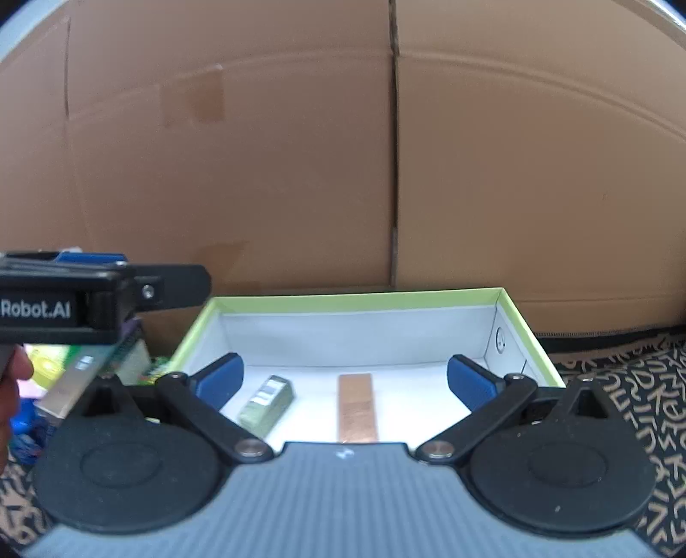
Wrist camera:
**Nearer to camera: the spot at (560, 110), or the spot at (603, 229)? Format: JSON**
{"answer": "spot at (560, 110)"}

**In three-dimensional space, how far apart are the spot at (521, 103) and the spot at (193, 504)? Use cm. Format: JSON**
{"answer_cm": 34.2}

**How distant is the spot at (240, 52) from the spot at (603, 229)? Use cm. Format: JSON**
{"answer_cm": 42.4}

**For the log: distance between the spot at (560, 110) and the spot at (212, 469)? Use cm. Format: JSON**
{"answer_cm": 36.5}

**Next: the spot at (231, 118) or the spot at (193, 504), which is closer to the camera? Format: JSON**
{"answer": "spot at (193, 504)"}

